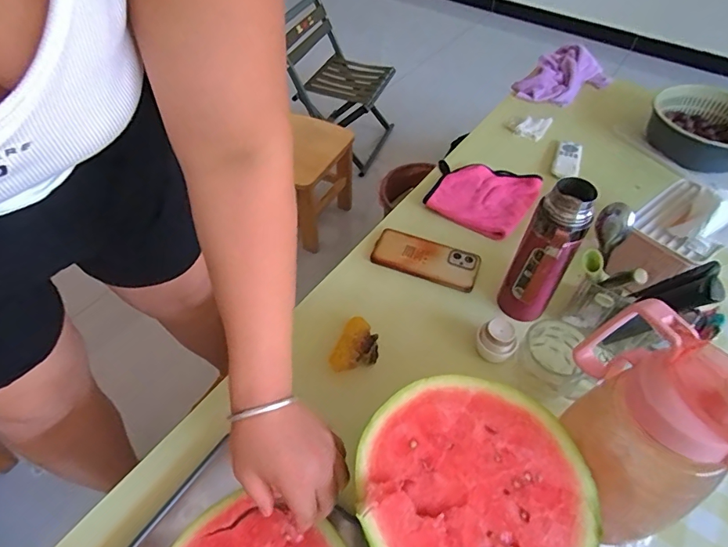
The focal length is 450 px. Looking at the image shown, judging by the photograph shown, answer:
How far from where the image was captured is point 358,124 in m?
1.771

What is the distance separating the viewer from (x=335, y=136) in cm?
129.6

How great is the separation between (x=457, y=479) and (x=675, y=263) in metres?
0.463

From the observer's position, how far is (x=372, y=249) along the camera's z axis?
2.405 ft

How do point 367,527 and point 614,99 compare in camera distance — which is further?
point 614,99

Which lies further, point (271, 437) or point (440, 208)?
point (440, 208)

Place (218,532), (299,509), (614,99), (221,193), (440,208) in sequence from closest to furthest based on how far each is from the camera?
(221,193)
(299,509)
(218,532)
(440,208)
(614,99)

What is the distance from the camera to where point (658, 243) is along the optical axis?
63.4 centimetres

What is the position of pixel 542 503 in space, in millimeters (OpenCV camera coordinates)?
(154, 198, 386)

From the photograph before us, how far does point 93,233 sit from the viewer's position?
21.46 inches

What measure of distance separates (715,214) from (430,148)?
1.120m

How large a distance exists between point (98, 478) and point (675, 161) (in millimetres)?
1272

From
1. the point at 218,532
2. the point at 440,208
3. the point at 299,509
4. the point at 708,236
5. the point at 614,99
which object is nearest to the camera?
the point at 299,509

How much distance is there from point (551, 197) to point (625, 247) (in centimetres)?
23.2

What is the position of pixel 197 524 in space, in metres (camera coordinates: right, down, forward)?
(-0.166, 0.251, 0.447)

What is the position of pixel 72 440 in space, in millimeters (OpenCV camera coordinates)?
(-459, 262, 703)

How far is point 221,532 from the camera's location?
1.450 feet

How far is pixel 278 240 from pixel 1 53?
20.0 centimetres

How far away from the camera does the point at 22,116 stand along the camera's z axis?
0.754ft

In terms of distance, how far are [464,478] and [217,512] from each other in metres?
0.254

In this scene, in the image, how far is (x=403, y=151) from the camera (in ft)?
5.832

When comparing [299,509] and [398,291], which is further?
[398,291]

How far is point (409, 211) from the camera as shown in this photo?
0.805 meters
